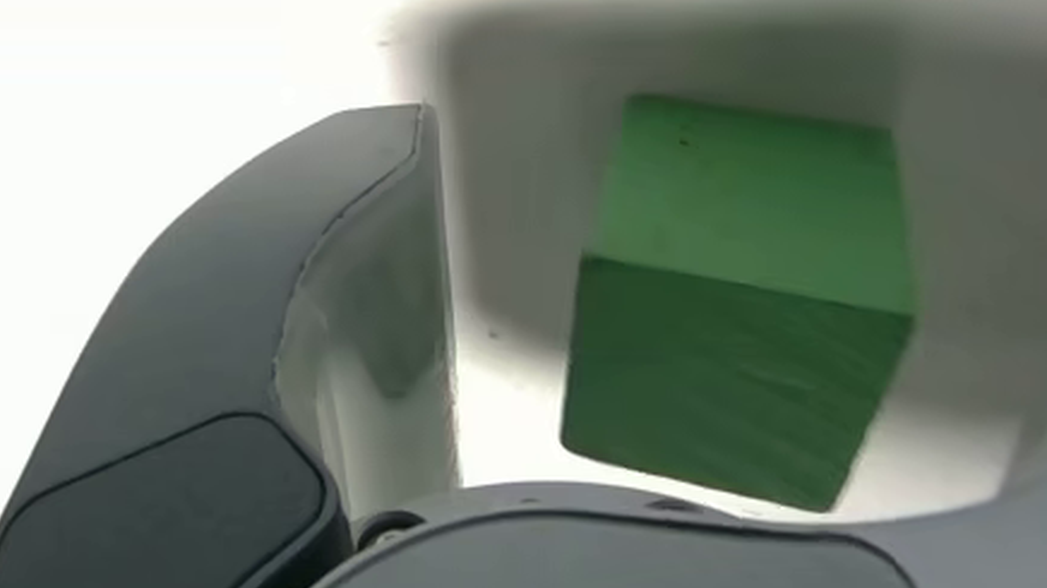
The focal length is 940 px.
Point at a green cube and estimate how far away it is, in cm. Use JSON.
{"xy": [748, 289], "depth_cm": 11.0}
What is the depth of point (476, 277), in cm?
17.8
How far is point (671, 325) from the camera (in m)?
0.115
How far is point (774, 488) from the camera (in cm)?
12.5
